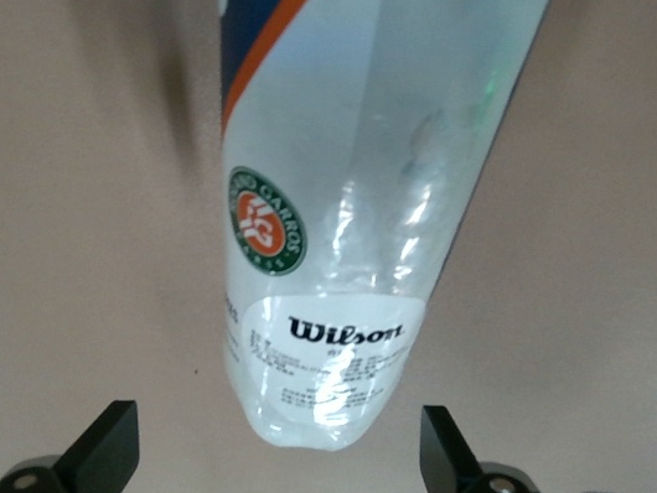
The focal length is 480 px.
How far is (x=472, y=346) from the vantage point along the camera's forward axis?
26.6cm

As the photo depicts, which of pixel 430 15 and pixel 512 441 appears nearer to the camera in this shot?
pixel 430 15

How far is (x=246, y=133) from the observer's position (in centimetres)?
11.0

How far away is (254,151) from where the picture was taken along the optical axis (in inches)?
4.34

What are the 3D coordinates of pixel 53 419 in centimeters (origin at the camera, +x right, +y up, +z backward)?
(-18.7, -11.8, -31.6)

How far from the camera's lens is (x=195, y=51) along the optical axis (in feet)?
0.517

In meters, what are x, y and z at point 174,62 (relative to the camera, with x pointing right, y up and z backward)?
(-0.052, 0.062, -0.160)

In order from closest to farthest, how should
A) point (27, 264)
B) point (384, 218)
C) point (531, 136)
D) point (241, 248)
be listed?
point (384, 218) < point (241, 248) < point (531, 136) < point (27, 264)

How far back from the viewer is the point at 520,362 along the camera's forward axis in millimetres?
277

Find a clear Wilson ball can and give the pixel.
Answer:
[337, 198]

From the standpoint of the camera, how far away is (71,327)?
251 millimetres

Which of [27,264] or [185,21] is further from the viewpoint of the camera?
[27,264]

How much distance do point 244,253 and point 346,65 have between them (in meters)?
0.062

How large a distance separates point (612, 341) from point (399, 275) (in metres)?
0.198

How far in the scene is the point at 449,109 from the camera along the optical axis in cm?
9.7

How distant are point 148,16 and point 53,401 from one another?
0.855 ft

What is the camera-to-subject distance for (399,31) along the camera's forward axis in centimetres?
8.5

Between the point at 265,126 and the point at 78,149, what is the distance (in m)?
0.113
